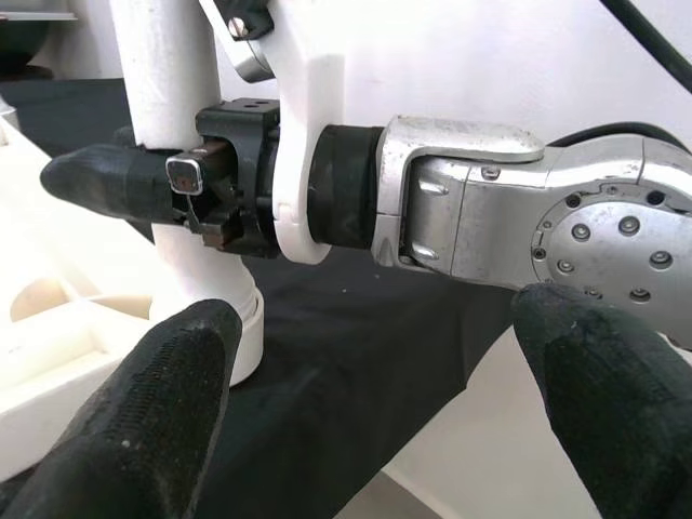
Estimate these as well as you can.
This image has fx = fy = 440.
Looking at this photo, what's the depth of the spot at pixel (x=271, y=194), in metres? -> 0.156 metres
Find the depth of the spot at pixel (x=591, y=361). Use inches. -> 2.9 inches
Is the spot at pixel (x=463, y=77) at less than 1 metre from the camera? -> yep
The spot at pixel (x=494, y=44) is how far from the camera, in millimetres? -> 435 millimetres
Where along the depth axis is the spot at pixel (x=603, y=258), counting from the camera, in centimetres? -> 13.7 centimetres
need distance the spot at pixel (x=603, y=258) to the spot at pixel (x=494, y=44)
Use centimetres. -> 37.3 centimetres
